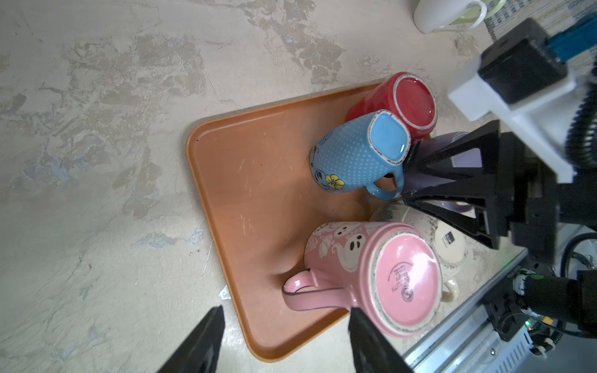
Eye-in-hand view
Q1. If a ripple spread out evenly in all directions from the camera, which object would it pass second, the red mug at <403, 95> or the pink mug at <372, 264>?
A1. The red mug

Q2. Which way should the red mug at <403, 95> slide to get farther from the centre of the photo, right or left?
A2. Right

